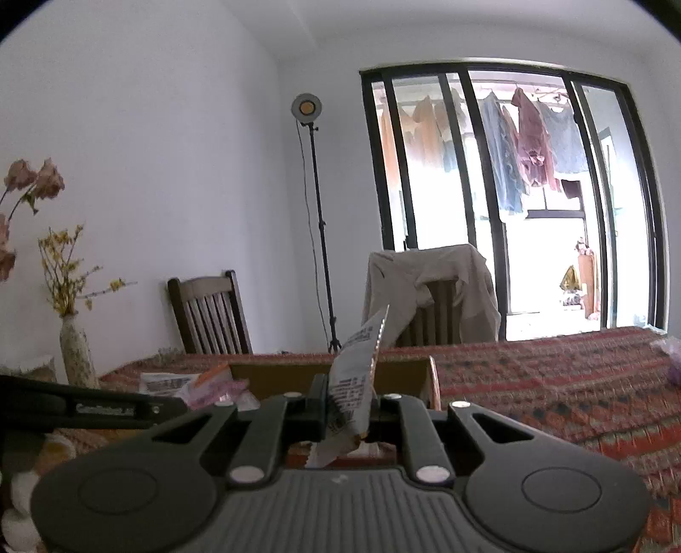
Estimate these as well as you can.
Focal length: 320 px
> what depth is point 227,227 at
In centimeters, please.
Roughly 132.9cm from the viewpoint.
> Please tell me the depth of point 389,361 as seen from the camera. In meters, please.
Its depth is about 0.439m.
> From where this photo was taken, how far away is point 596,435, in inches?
That's 10.0in.
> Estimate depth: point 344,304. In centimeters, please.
Close to 203.2cm.
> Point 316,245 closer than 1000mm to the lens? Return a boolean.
False
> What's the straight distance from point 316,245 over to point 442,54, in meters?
Around 1.702m.
